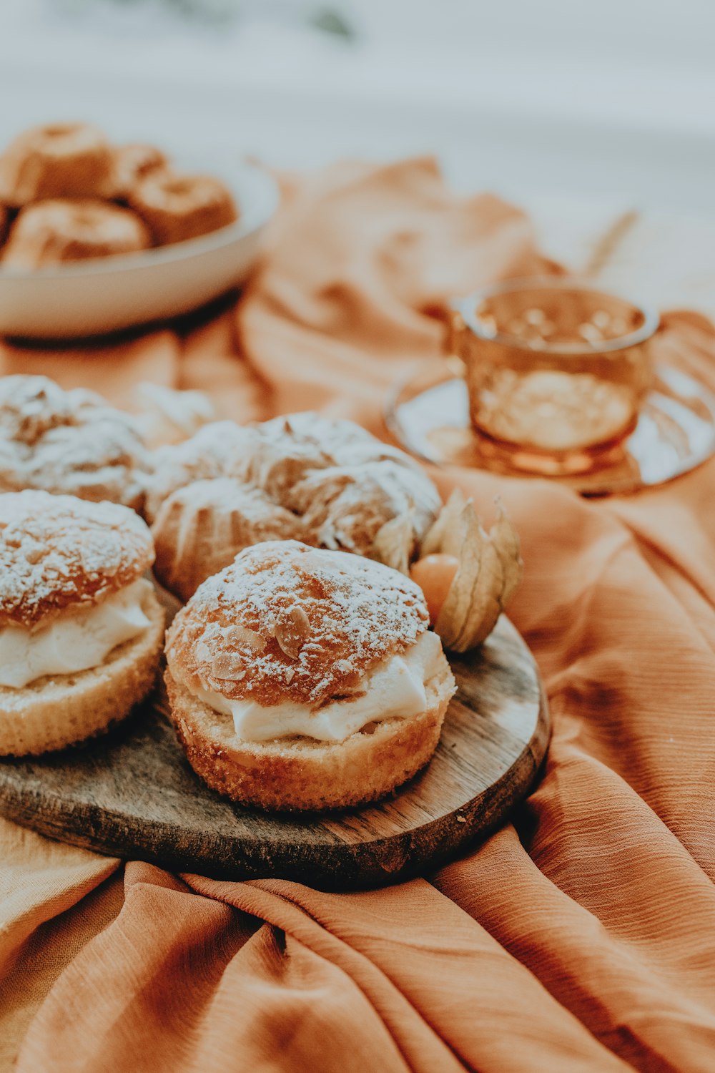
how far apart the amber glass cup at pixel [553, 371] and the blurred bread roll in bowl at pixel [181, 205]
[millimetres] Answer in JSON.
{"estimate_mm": 246}
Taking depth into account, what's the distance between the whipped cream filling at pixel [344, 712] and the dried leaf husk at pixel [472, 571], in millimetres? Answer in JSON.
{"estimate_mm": 71}
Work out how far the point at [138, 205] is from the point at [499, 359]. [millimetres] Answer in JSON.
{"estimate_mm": 244}
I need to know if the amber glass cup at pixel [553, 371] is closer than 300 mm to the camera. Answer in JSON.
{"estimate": false}
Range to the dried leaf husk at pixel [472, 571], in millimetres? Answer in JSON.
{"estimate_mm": 468}
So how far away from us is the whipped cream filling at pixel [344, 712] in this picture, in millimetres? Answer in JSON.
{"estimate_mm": 422}
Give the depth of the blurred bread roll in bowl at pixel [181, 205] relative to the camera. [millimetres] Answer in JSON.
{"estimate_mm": 723}
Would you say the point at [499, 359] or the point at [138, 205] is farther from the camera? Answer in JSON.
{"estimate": "point at [138, 205]"}
